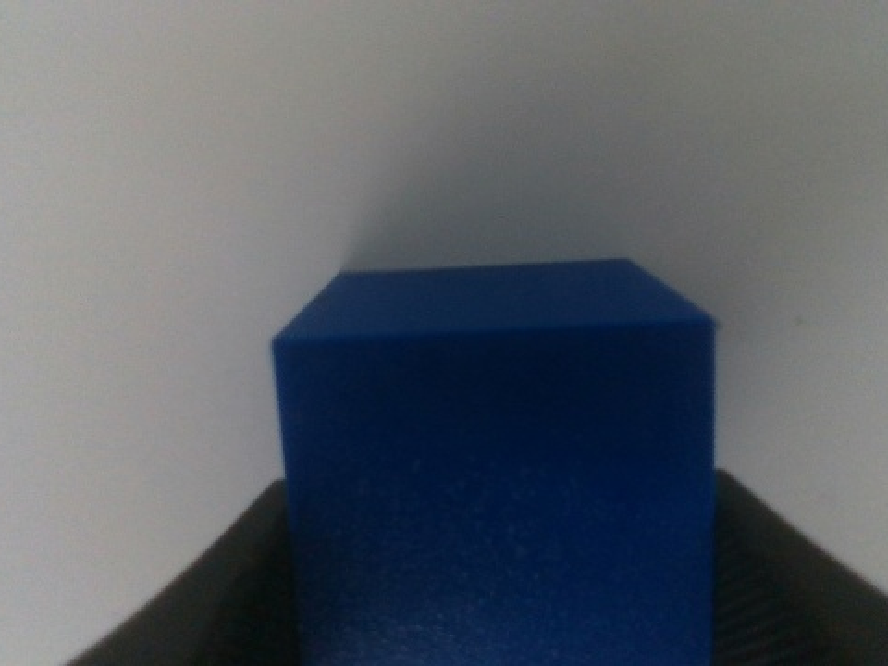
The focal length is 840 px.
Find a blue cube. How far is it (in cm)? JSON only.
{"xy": [498, 387], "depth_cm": 9.7}
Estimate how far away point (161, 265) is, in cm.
14.4
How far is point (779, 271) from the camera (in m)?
0.15
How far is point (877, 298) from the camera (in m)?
0.15
